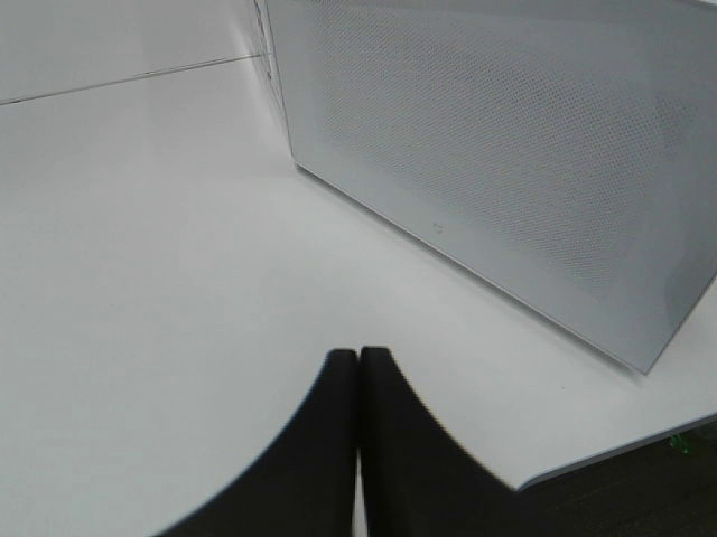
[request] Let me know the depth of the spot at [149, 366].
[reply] Approximately 16.2 inches
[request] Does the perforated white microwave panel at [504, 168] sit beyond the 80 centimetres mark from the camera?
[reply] Nope
